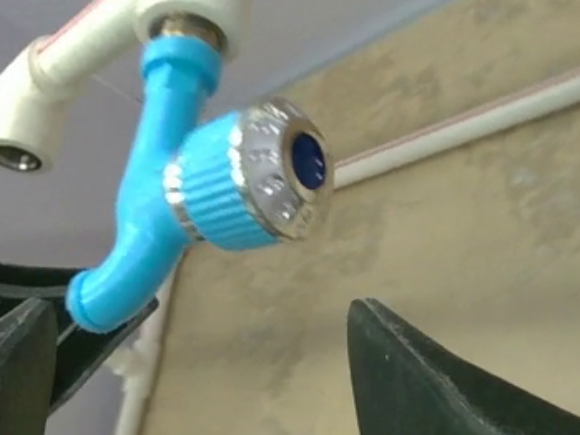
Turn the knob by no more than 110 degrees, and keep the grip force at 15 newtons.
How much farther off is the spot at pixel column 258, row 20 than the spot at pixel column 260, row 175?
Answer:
Around 694 mm, I think.
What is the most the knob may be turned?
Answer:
The knob may be turned by at most 110 degrees.
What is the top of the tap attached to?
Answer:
A white pipe fitting
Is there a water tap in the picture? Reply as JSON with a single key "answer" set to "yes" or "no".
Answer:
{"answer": "yes"}
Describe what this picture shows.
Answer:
A bright blue tap with a ribbed, silver-trimmed knob is attached to white piping near a stained beige wall, with dark gripper fingers at the edge of the view.
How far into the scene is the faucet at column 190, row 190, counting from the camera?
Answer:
185 mm.
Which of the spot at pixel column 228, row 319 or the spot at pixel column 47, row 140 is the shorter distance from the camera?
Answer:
The spot at pixel column 47, row 140 is closer to the camera.
